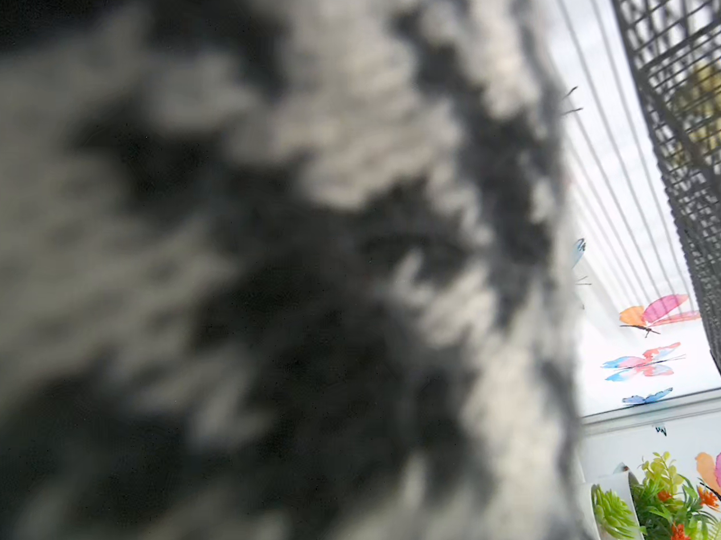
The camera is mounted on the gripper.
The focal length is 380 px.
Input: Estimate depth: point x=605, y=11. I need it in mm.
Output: Depth: 182 mm.
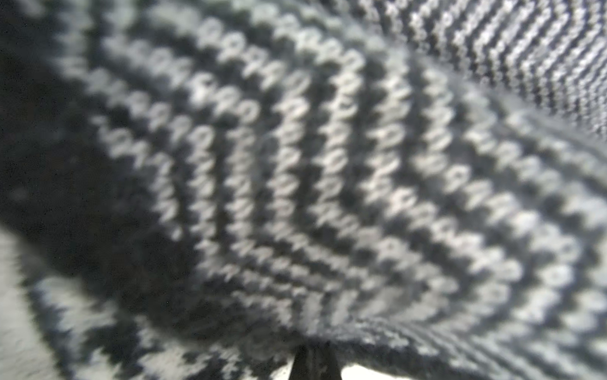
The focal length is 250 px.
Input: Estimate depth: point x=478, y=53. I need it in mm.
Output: Depth: 85 mm.
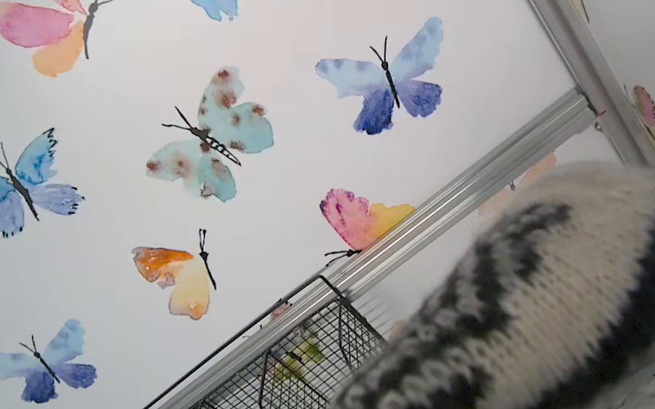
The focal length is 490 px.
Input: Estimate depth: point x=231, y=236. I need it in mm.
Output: Depth: 599 mm.
